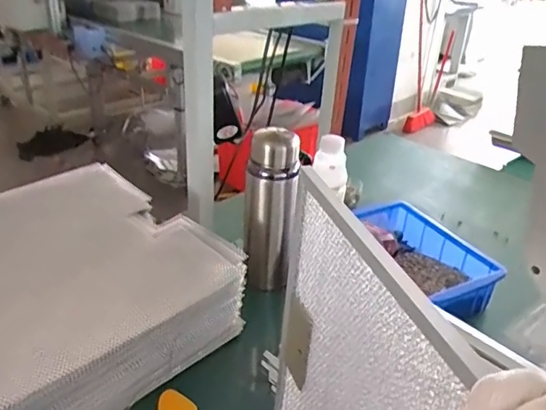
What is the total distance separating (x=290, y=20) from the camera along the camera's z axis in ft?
2.691

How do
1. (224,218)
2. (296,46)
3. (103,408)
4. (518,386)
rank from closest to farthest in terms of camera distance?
(518,386), (103,408), (224,218), (296,46)

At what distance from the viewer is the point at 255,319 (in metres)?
0.828

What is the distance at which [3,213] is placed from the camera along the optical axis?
0.670 metres

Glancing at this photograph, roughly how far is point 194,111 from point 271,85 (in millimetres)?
2105

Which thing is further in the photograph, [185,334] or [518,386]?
[185,334]

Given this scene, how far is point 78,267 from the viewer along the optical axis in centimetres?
78.7

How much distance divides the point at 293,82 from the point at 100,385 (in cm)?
217.2

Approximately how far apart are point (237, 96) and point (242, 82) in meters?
0.099

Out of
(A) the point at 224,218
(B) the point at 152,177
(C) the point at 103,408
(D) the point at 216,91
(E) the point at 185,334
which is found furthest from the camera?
(B) the point at 152,177

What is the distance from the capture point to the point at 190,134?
746mm

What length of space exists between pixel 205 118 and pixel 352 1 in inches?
14.00

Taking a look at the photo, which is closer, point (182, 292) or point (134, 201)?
point (182, 292)

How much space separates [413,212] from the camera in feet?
2.889

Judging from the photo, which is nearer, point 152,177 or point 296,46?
point 296,46

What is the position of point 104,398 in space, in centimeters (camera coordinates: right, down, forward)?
(-17.5, 20.1, 52.0)

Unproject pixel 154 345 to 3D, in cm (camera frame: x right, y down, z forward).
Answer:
(-12.9, 15.4, 54.5)

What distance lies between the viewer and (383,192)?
4.350 feet

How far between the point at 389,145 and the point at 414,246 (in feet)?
1.819

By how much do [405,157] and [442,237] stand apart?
53.0 centimetres

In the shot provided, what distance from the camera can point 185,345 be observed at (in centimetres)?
59.7

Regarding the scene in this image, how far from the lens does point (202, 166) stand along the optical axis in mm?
761

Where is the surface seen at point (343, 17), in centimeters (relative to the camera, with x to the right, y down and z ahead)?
(12.4, -32.9, 87.8)
